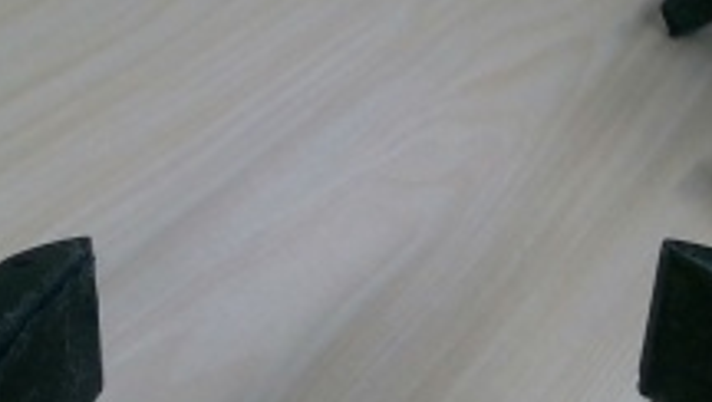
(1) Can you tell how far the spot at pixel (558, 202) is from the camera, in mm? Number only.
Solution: 266
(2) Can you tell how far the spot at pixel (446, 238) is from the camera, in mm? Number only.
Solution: 251
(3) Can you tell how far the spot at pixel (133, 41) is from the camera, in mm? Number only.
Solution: 273
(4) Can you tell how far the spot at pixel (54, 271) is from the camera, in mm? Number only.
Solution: 83
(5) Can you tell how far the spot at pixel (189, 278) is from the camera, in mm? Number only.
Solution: 228
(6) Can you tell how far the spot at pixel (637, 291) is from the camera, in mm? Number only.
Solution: 252
